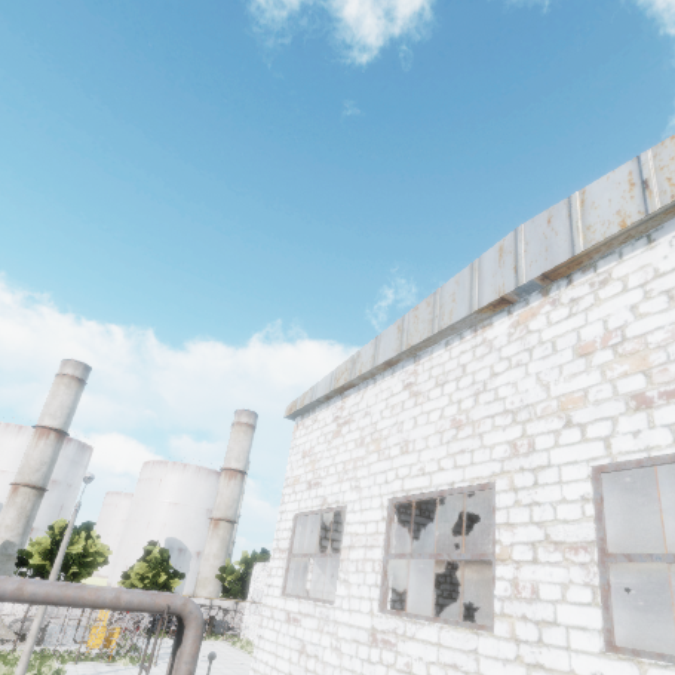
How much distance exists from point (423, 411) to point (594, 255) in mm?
4148

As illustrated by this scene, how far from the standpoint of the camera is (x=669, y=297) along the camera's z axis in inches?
227

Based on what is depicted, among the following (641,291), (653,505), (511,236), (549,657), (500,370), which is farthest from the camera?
(653,505)

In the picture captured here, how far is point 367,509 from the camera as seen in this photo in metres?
9.80

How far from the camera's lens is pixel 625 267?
6501 mm

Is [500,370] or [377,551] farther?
[377,551]

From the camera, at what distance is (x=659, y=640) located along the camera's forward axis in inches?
457

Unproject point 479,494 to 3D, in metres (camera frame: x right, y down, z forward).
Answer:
(5.58, 6.17, 17.57)

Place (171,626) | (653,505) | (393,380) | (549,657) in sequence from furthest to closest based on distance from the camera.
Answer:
(171,626) → (653,505) → (393,380) → (549,657)

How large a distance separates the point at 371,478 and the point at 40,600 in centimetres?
998

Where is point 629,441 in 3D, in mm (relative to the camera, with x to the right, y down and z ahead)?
(3573, 1277, 5453)

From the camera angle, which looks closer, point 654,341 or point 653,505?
point 654,341

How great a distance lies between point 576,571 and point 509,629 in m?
1.30

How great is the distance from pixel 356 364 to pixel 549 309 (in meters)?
5.57

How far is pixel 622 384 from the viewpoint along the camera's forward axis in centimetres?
584

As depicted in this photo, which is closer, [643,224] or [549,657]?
[549,657]

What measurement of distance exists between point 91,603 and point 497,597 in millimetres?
12162

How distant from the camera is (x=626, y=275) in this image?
643 centimetres

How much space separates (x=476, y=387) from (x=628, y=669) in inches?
182

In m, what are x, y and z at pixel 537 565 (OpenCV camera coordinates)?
(2.67, 3.05, 5.85)

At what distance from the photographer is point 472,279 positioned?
9044 millimetres

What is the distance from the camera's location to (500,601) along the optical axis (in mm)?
6116

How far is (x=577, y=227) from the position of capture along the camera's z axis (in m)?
7.18
